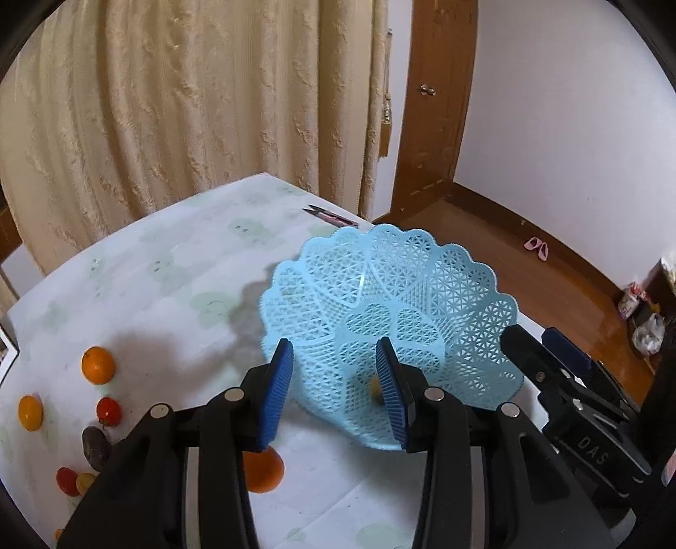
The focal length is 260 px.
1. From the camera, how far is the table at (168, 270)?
28.5 cm
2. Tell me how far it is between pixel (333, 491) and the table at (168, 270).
30.5 cm
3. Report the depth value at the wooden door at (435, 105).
131.3 cm
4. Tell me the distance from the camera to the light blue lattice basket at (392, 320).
24.0 cm
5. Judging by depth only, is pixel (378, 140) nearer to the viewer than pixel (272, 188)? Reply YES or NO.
NO
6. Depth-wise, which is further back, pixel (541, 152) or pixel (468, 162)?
pixel (468, 162)
